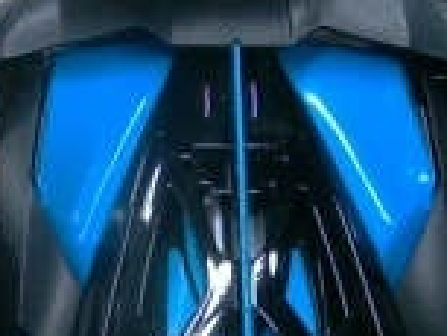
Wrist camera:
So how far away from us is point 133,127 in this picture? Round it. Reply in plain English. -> Roughly 8cm from the viewpoint.
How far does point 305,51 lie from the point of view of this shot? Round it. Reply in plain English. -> Roughly 8cm.
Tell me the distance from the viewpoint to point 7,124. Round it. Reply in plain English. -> Its depth is about 8cm.
